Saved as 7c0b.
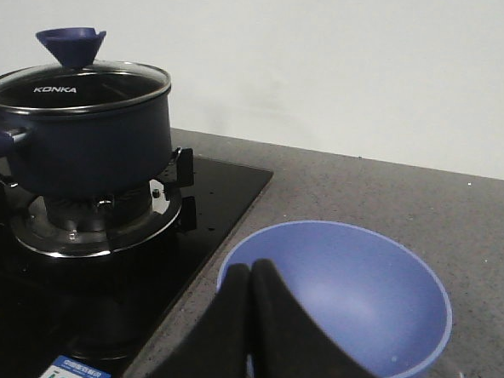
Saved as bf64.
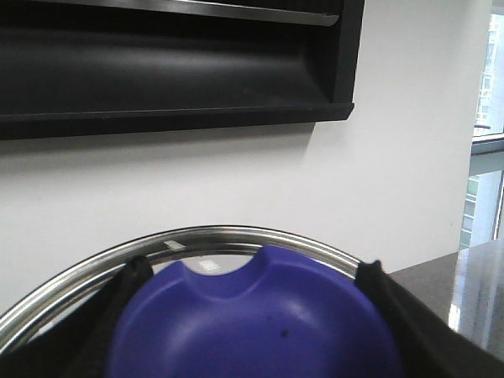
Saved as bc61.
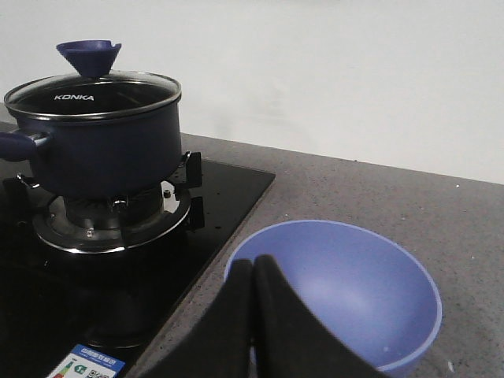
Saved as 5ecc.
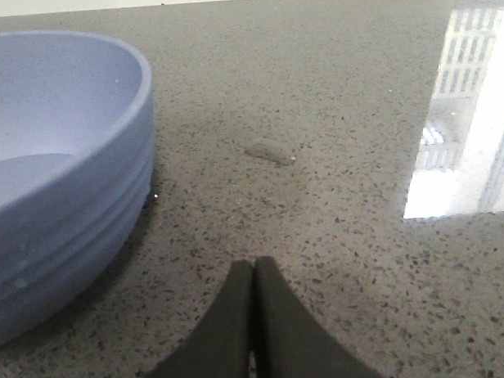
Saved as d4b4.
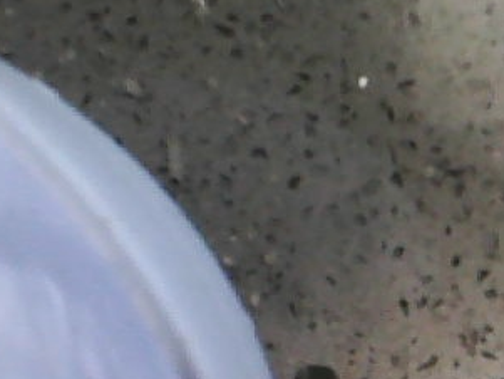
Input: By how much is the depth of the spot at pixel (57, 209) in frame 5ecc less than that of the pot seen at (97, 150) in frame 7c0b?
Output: 260 millimeters
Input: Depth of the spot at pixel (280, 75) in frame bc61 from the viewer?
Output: 617 millimeters
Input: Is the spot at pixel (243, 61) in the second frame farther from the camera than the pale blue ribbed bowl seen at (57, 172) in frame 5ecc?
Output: yes
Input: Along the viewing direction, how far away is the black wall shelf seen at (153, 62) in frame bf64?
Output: 425 millimeters
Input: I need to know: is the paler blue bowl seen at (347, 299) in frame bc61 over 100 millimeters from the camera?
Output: yes
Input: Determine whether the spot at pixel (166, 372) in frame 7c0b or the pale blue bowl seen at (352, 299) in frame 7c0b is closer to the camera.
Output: the spot at pixel (166, 372) in frame 7c0b
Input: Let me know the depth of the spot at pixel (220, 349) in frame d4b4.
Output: 125 millimeters
